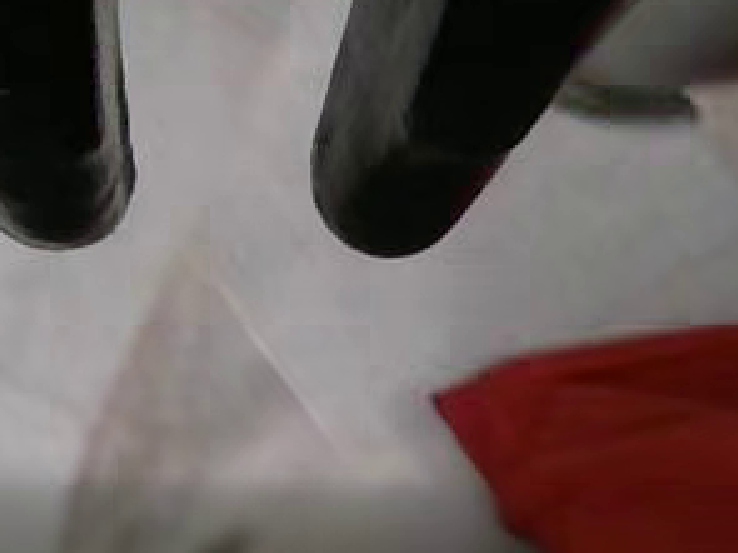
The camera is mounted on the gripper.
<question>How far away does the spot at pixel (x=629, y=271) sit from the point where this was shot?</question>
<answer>24.9 in</answer>
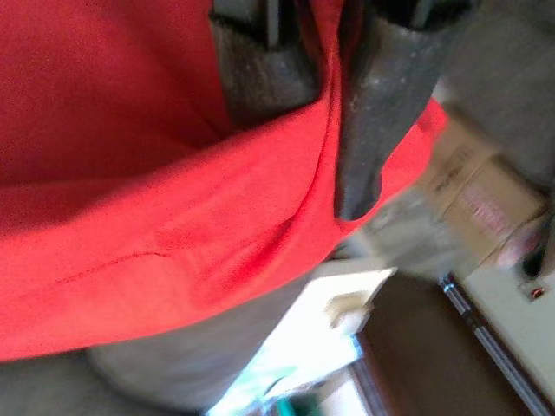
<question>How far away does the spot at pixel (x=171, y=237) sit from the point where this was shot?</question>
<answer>2.8 in</answer>
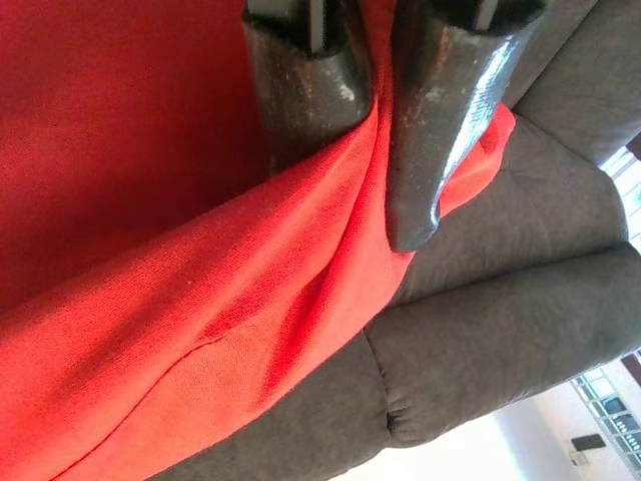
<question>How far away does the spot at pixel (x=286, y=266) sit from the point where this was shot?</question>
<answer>2.4 in</answer>
